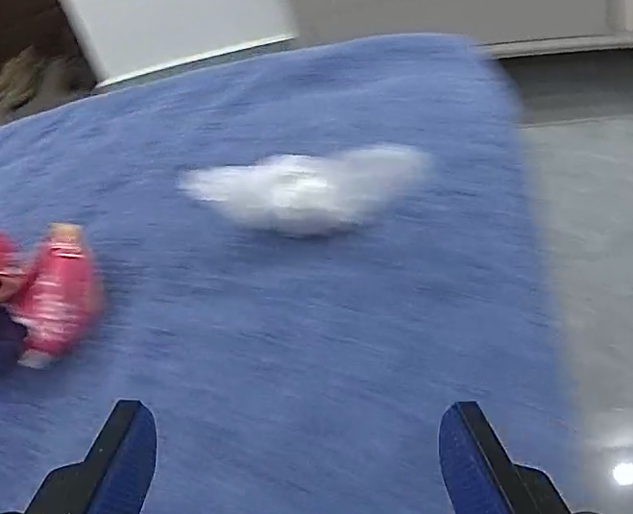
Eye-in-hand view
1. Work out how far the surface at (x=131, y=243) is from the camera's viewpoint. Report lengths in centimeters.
The surface at (x=131, y=243) sits about 29.9 centimeters away.
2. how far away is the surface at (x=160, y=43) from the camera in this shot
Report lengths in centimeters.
140.9 centimeters or so.
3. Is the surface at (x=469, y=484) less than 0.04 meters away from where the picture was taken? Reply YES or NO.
NO
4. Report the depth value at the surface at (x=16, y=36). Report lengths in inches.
Maybe 79.5 inches.
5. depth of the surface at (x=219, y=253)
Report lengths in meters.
Somewhere near 0.275 meters.
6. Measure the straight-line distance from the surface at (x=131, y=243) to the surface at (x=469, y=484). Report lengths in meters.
Approximately 0.241 meters.
